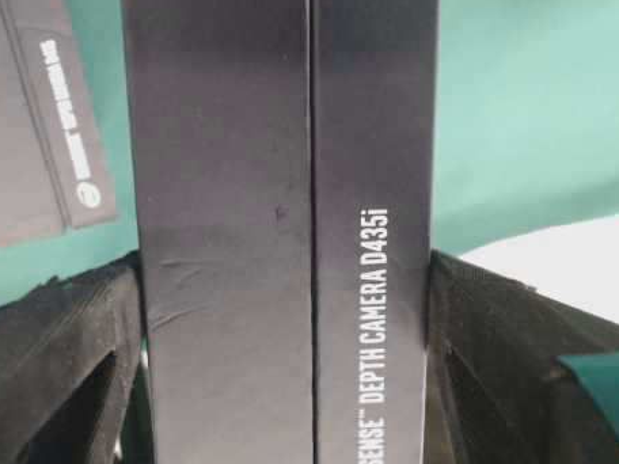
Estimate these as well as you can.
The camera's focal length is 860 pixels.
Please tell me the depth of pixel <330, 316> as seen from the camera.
0.159 m
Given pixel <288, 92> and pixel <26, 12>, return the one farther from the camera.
pixel <26, 12>
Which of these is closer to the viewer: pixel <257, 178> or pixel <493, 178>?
pixel <257, 178>
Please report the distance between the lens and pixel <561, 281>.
0.608 m
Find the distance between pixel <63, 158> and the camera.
0.349 m
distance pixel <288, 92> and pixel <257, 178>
0.016 m
